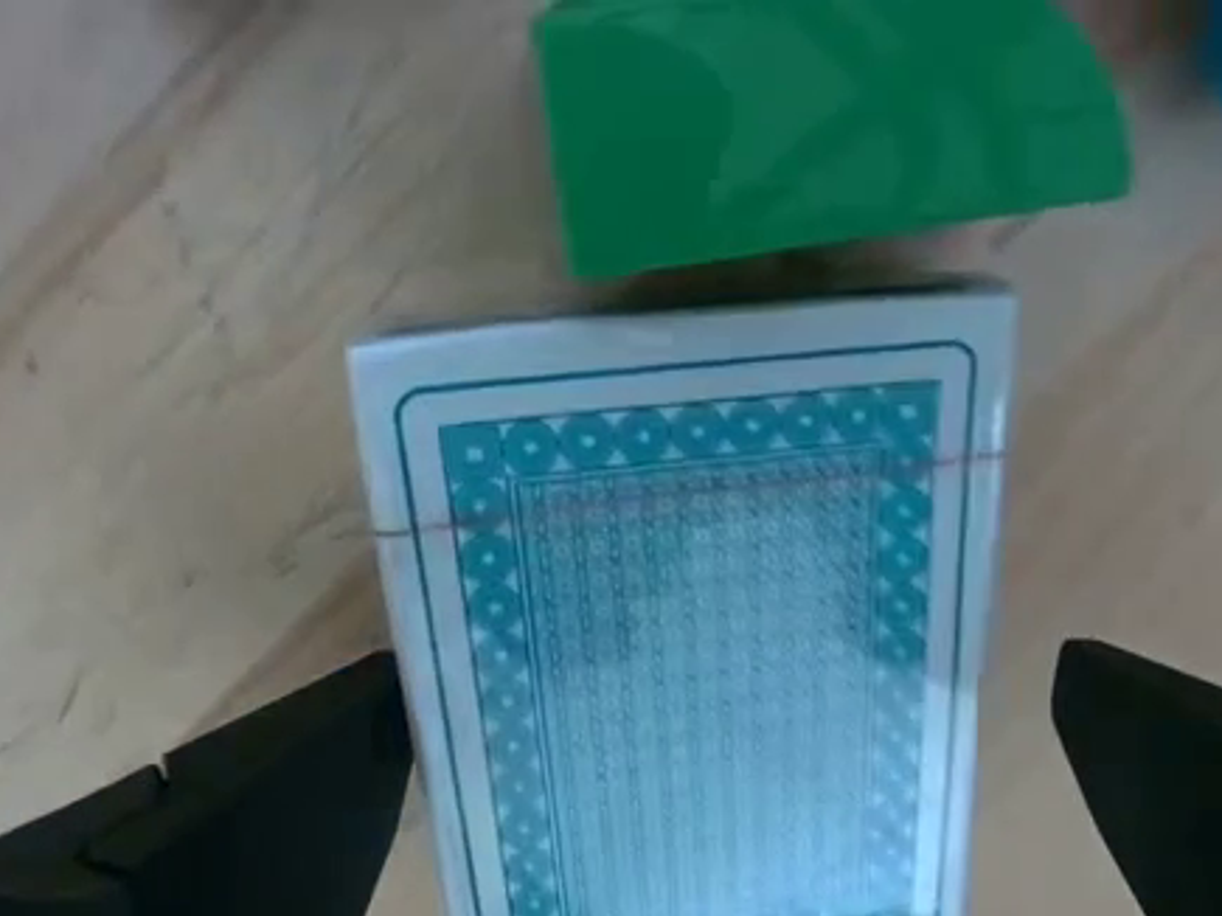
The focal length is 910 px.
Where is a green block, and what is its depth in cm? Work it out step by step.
Pixel: (773, 125)
Edge pixels: (553, 143), (1100, 62)
Size in the image = √((1100 - 553)² + (143 - 62)²) = 553 px
Actual size ≈ 4.4 cm
Distance from the camera = focal length × actual size / size in the image = 910 × 4.4 / 553 = 7.2 cm
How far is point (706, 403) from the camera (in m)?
0.091
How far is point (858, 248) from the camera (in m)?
0.105
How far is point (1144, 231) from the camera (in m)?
0.109
